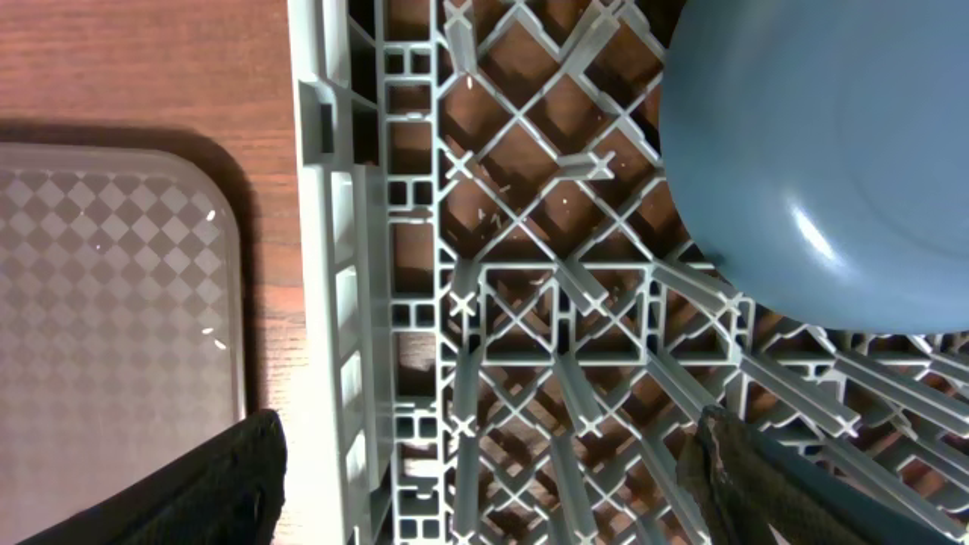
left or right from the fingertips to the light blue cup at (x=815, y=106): right
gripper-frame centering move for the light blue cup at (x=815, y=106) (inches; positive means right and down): [4.4, -2.1]
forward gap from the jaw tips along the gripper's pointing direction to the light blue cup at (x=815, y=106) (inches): 3.9
